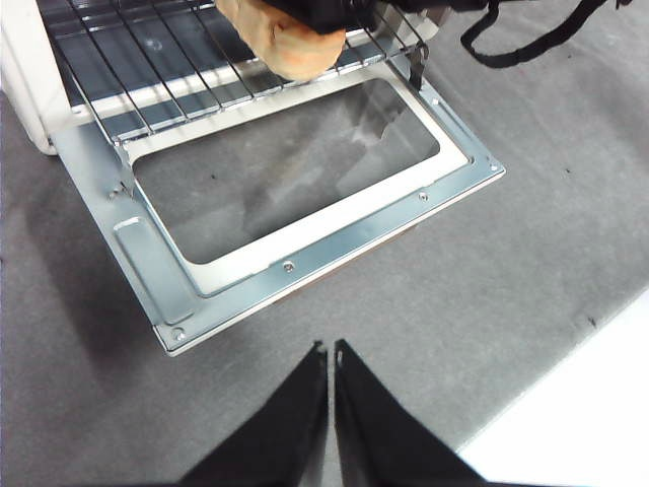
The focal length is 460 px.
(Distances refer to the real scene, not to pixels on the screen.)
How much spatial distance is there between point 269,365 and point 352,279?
3.48 inches

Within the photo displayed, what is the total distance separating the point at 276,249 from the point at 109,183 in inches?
4.30

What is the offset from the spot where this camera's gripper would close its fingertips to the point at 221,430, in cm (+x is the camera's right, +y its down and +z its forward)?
(-6.6, 8.4, 14.3)

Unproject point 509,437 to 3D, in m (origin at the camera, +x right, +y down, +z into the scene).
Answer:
(0.122, 0.134, 0.319)

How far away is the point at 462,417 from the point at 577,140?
1.085 feet

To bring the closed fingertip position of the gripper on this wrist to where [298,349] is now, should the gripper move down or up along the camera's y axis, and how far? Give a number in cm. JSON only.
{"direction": "down", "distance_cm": 4.4}

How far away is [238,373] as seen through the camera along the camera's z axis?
0.293m

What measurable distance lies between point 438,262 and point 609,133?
0.292 m

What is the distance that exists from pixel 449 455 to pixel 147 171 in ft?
1.054

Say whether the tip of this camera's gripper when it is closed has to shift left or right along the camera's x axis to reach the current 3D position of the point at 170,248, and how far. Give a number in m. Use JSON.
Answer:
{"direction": "left", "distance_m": 0.095}

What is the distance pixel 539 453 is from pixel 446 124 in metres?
0.262

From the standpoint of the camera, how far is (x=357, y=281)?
344 mm

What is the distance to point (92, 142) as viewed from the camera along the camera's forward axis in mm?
294

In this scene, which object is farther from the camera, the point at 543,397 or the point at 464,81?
the point at 464,81

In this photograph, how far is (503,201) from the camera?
420 millimetres

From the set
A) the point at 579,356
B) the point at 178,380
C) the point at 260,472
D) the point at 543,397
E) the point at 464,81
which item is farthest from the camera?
the point at 464,81

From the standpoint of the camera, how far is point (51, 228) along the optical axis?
303 mm

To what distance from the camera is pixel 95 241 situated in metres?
0.307

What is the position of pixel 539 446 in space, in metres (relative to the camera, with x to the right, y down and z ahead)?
(0.144, 0.141, 0.321)

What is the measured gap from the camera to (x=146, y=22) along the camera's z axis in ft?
1.157

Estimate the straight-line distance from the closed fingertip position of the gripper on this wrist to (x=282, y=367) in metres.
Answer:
0.180

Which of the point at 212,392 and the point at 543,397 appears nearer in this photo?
the point at 212,392

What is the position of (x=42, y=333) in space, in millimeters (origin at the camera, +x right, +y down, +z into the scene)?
(-171, 53, 274)

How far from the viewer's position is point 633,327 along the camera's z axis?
1.283 feet

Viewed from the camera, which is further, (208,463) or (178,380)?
(178,380)

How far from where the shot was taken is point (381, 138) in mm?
415

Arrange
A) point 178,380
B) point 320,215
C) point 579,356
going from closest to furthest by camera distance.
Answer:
point 178,380
point 320,215
point 579,356
